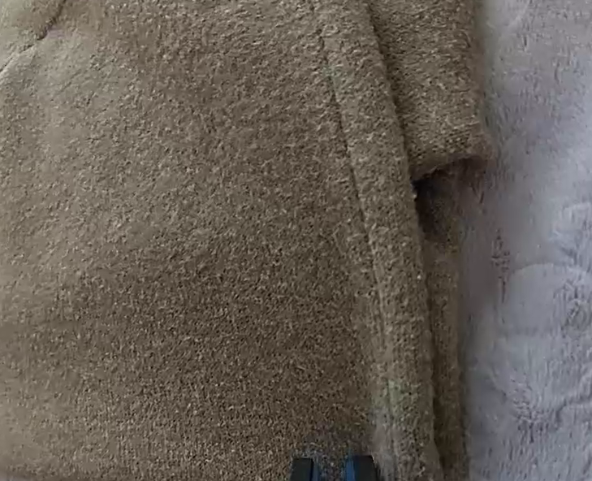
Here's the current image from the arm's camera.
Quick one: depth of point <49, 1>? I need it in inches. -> 8.1 inches from the camera.
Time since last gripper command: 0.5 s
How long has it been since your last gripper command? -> 0.5 seconds
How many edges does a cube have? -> Twelve edges
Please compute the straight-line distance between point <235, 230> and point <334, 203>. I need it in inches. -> 1.1 inches or so.
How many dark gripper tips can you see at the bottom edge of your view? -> Two tips
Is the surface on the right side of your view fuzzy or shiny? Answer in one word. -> Fuzzy
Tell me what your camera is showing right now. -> A brown woolly garment or cloth lies folded on a pale grey-lavender plush surface, with two dark gripper tips at the bottom edge.
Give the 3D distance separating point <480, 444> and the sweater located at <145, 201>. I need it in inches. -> approx 4.4 inches
